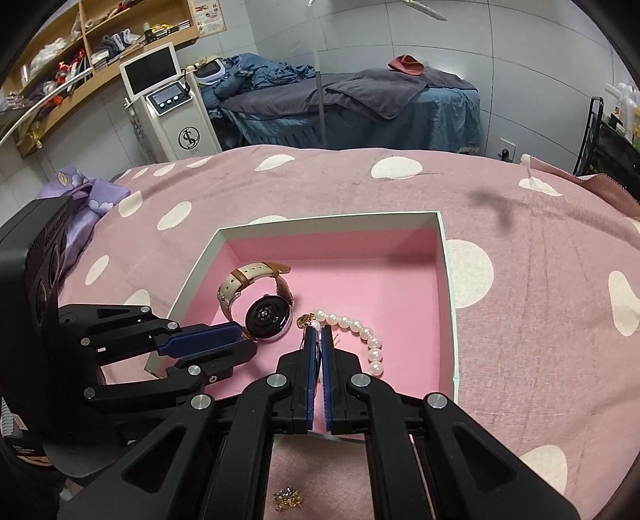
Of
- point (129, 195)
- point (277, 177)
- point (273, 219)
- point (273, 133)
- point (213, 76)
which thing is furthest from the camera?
point (213, 76)

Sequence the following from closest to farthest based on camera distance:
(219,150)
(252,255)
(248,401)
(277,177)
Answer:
(248,401), (252,255), (277,177), (219,150)

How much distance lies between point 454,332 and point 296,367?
0.246 feet

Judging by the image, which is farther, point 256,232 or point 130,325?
point 256,232

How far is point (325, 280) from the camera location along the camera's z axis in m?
0.209

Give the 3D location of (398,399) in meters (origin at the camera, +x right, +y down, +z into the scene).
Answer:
(0.026, 0.042, 0.069)

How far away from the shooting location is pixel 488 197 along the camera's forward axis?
0.209m

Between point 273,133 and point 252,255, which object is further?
point 273,133

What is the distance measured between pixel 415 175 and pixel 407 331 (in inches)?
8.00

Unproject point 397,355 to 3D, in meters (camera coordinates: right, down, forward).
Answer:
(0.052, 0.058, 0.151)

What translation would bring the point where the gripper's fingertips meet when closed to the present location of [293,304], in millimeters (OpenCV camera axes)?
(-23, -8, 72)

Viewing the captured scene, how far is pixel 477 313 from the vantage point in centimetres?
15.0

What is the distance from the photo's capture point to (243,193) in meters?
0.336

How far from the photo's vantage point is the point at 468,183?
0.236 metres

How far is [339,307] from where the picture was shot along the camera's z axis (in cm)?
18.9

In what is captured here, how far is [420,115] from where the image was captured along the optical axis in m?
0.579

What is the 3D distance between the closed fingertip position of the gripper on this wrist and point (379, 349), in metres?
0.049

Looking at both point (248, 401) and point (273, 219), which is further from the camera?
point (273, 219)

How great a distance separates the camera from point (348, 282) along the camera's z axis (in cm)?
20.1

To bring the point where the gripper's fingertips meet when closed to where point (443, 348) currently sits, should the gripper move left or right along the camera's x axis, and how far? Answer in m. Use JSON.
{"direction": "right", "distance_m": 0.073}

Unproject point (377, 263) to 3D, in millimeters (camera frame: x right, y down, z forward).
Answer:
(48, -5, 204)

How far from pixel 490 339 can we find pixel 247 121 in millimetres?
1540

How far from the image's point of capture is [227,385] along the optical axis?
0.167 metres

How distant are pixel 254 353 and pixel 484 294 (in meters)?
0.172

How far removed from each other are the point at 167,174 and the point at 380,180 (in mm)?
476

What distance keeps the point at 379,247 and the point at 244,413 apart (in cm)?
16.5

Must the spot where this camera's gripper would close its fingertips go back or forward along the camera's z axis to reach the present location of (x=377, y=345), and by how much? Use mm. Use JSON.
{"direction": "forward", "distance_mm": 27}
